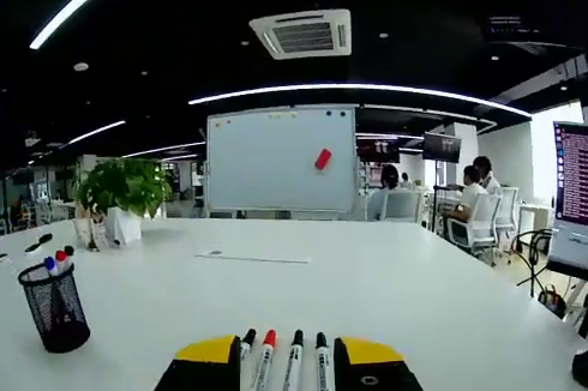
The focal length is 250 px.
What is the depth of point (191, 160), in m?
5.033
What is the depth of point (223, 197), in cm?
153.8
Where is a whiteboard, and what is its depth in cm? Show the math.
Location: (263, 152)
Endpoints: (281, 209), (282, 108)
Size in pixels = sqrt((282 - 281)**2 + (209 - 108)**2) = 101 px
Actual size ~ 59.5 cm
Depth = focal length * actual size / size in pixels = 250 * 59.5 / 101 = 147.3 cm
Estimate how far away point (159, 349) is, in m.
0.252
